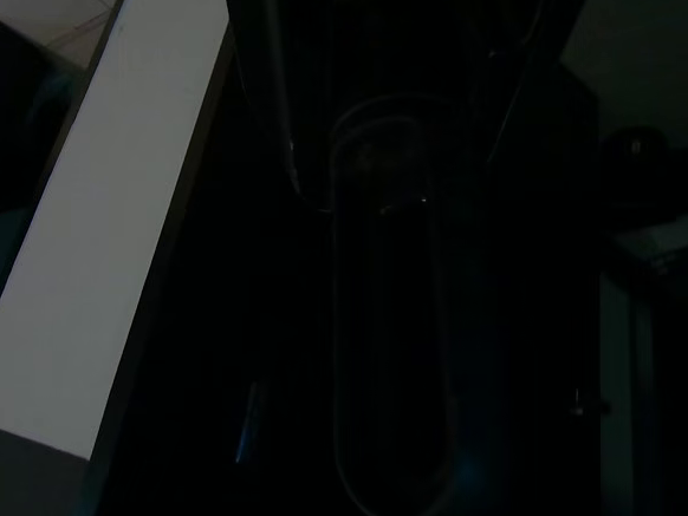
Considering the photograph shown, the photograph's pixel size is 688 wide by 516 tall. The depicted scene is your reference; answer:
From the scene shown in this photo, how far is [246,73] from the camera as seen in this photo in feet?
0.228

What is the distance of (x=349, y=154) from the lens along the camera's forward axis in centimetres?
6.8

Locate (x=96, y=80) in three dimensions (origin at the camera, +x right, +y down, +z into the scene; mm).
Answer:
(-368, -265, 693)

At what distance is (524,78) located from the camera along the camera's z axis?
68mm

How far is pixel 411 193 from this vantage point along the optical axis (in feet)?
0.208

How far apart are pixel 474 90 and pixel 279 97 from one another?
2.9 centimetres

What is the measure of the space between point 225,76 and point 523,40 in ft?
1.768

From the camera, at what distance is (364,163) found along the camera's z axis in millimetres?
67

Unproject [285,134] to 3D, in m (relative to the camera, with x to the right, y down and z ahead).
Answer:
(-0.009, -0.020, 0.074)

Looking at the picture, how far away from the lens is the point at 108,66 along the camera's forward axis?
26.78 inches

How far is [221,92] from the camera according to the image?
0.540 m

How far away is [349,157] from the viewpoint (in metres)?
0.068

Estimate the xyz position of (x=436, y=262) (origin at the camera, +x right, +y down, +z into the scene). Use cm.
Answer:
(1.1, 0.1, 5.8)

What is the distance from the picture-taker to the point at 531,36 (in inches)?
2.56
